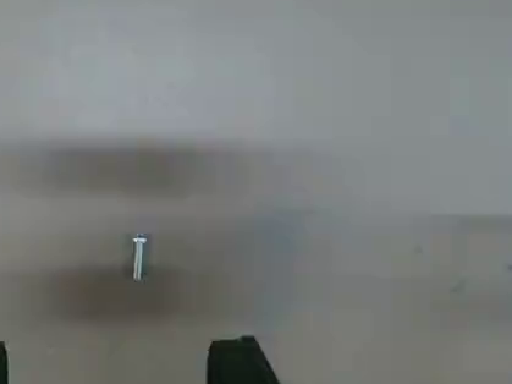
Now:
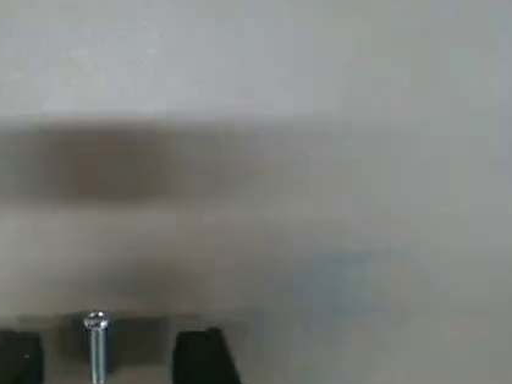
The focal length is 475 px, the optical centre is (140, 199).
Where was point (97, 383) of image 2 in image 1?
[137, 279]
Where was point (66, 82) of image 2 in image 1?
[134, 96]
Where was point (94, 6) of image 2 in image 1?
[154, 54]
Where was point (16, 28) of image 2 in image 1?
[108, 64]
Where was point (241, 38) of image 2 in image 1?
[237, 79]
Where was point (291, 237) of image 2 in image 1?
[259, 198]
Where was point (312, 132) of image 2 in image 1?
[275, 136]
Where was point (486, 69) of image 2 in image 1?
[379, 107]
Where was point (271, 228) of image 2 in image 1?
[247, 191]
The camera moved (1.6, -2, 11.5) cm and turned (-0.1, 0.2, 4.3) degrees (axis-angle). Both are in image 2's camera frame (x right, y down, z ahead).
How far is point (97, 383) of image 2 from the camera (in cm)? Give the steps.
In image 1: (137, 279)
Lens distortion: small
Without the rotation = (137, 279) rotated by (0.1, -0.2, -4.3) degrees = (141, 278)
Disparity in y = 278 - 383 = -105 px
Pixels from centre = 278 - 199 = 79 px
Depth = (focal length · move down - pixels from centre · move ahead) / disparity = (475 · (-2) - 79 · 11.5) / (-105) = (-950 - 908.5) / (-105) = -1858.5 / (-105) = 17.7 cm
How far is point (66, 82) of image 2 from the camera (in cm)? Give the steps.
In image 1: (134, 96)
Lens distortion: small
Without the rotation = (134, 96) rotated by (0.1, -0.2, -4.3) degrees = (125, 96)
Disparity in x = 125 - 66 = 59 px
Pixels from centre = 125 - 140 = -15 px
Depth = (focal length · move right - pixels from centre · move ahead) / disparity = (475 · 1.6 - (-15) · 11.5) / 59 = (760 - (-172.5)) / 59 = 932.5 / 59 = 15.8 cm
